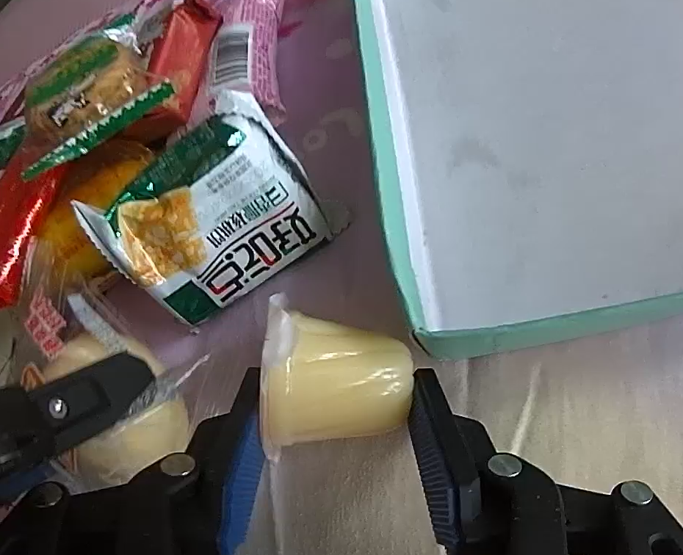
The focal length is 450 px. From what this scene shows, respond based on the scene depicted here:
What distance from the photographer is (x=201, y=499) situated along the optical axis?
0.073 meters

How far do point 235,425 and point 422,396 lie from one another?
44 mm

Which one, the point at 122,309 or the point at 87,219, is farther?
the point at 122,309

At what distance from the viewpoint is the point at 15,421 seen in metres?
0.075

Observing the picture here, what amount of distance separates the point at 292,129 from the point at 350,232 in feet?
0.195

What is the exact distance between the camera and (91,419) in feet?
0.338

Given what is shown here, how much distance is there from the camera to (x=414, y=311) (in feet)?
0.356

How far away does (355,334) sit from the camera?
0.382 ft

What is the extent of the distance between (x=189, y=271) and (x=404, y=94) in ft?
0.352

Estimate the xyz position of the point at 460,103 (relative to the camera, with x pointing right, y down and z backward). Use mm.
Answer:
(46, -66, -159)

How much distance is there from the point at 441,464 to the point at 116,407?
87mm

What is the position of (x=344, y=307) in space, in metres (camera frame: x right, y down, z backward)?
(0.001, 0.010, -0.147)

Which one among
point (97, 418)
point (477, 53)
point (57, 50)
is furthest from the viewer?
point (57, 50)

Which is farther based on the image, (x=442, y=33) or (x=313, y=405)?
(x=442, y=33)

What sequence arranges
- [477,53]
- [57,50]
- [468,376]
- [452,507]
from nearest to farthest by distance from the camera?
[452,507] → [468,376] → [477,53] → [57,50]

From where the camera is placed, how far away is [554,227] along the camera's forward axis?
131 millimetres

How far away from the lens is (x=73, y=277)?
0.472ft

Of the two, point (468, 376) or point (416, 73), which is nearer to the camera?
point (468, 376)

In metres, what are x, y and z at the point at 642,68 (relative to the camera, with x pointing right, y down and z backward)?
(0.121, -0.082, -0.137)

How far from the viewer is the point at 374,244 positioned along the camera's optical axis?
0.500 feet

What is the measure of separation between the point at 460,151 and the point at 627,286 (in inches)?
2.90

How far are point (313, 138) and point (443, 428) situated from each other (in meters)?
0.129

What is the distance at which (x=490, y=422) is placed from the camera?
0.390 feet
